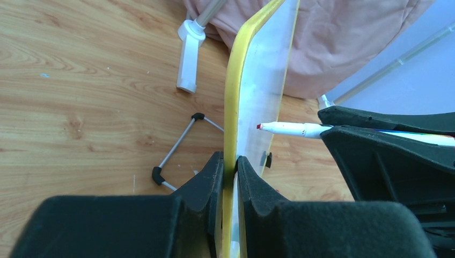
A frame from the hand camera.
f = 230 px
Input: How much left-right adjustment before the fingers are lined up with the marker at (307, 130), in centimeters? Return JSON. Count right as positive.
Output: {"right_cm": 4.8}
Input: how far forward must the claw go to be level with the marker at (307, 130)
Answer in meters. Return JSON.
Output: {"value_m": 0.013}
